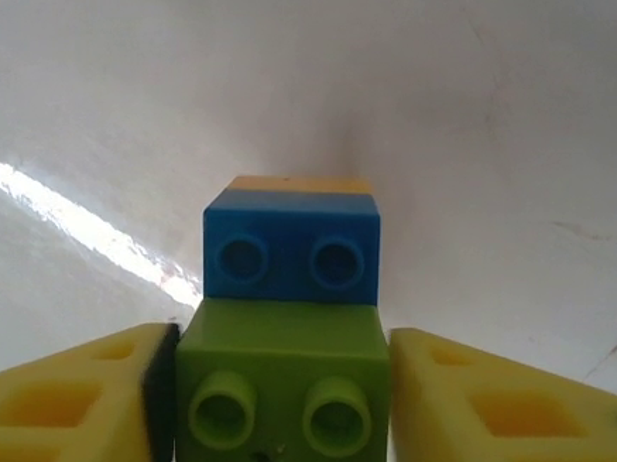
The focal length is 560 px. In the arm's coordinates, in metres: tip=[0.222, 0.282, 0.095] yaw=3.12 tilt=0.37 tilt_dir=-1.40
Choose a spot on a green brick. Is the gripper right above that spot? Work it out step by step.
Green brick: pixel (283, 382)
Going straight down, the gripper lands at: (283, 351)
Error right in the image ≈ 0.001 m
Error up in the image ≈ 0.002 m
Image right, in the arm's axes = (cos(yaw), sin(yaw)) = (cos(3.12), sin(3.12)) = (-1.000, 0.022)
Image up, in the arm's axes = (-sin(yaw), cos(yaw)) = (-0.022, -1.000)
Move = error right * image right + error up * image up = 0.001 * (-1.000, 0.022) + 0.002 * (-0.022, -1.000) = (-0.001, -0.002) m
New position = tip + move = (0.222, 0.282) + (-0.001, -0.002) = (0.221, 0.280) m
Length of the move = sqrt((-0.001)^2 + (-0.002)^2) = 0.002 m
Lined up (within 0.02 m)? 0.002 < 0.02, so yes
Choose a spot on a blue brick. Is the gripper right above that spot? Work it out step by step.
Blue brick: pixel (273, 245)
Going straight down, the gripper lands at: (283, 351)
Error right in the image ≈ -0.002 m
Error up in the image ≈ 0.018 m
Image right, in the arm's axes = (cos(yaw), sin(yaw)) = (cos(3.12), sin(3.12)) = (-1.000, 0.022)
Image up, in the arm's axes = (-sin(yaw), cos(yaw)) = (-0.022, -1.000)
Move = error right * image right + error up * image up = -0.002 * (-1.000, 0.022) + 0.018 * (-0.022, -1.000) = (0.002, -0.018) m
New position = tip + move = (0.222, 0.282) + (0.002, -0.018) = (0.224, 0.264) m
Length of the move = sqrt(0.002^2 + (-0.018)^2) = 0.018 m
Lined up (within 0.02 m)? 0.018 < 0.02, so yes
